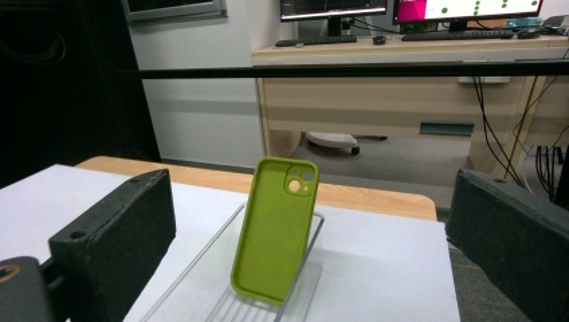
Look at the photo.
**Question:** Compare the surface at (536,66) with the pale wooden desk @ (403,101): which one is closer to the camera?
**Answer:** surface at (536,66)

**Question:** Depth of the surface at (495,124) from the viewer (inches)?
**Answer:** 48.2

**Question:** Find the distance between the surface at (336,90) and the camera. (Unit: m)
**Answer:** 1.408

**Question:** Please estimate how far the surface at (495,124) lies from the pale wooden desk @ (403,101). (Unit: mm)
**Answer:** 386

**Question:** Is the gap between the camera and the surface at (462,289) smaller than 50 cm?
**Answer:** no

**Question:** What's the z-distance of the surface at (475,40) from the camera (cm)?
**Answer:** 120.9

